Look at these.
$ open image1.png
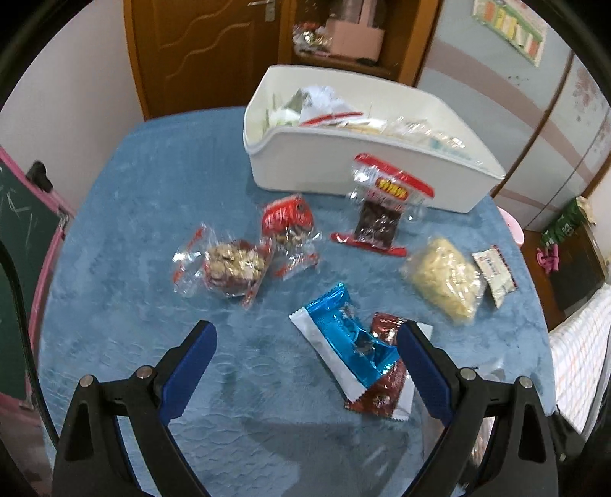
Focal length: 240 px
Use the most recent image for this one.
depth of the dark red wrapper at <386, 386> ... 14.6 cm
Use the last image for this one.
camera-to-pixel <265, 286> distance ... 19.4 cm
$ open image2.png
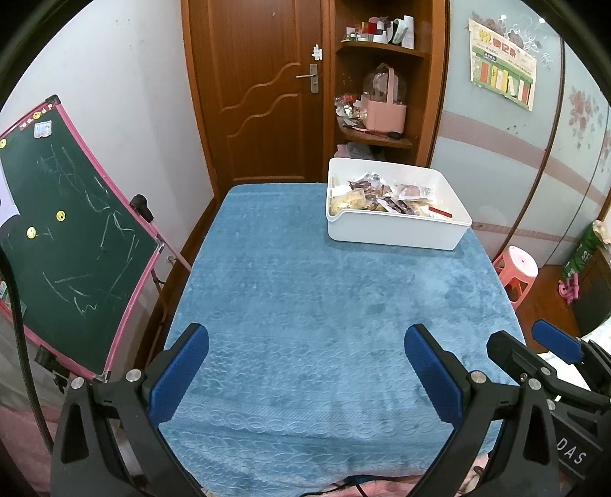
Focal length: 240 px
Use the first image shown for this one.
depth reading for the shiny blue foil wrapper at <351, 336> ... 15.5 cm
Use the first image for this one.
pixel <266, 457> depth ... 12.5 cm
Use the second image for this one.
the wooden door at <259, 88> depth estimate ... 114.9 cm
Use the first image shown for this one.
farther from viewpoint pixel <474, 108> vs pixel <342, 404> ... pixel <474, 108>
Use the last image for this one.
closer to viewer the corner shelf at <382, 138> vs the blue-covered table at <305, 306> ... the blue-covered table
